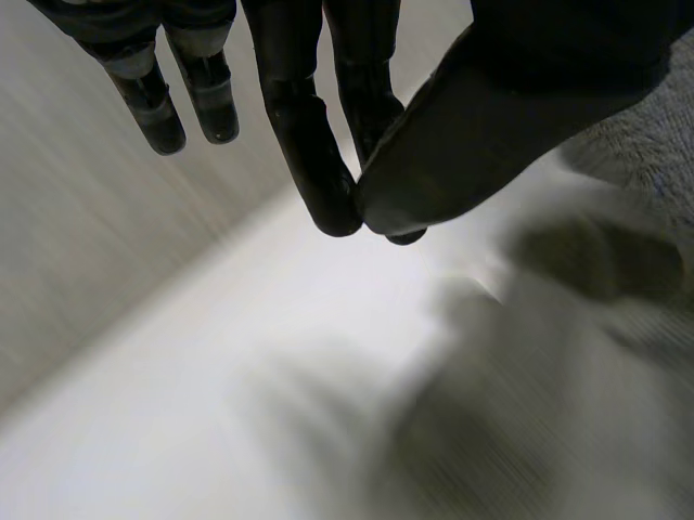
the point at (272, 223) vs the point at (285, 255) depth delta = 10.3 cm
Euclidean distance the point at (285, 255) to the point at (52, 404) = 34.8 cm
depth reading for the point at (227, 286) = 56.7 cm
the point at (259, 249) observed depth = 61.1 cm
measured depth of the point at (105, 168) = 54.7 cm
